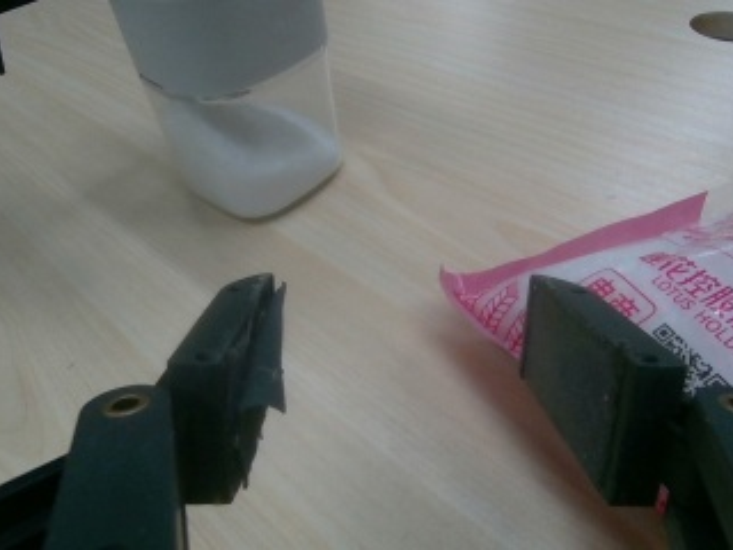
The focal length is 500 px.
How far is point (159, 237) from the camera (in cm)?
24.2
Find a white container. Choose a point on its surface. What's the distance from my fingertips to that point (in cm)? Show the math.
Where the fingertips would meet: pixel (393, 304), depth ≈ 11.2 cm
White container: pixel (227, 53), depth ≈ 18.0 cm
Ahead = object depth − fingertip depth = 18.0 − 11.2 = 6.8 cm
Right of the fingertips ≈ -5.5 cm
Down from the fingertips ≈ -8.7 cm
Total distance = √(ahead² + right² + down²) = √(6.8² + (-5.5)² + (-8.7)²) = 12.3 cm
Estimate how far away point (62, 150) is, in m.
0.307
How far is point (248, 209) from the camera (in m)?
0.235
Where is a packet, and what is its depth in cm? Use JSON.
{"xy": [718, 269], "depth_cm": 13.1}
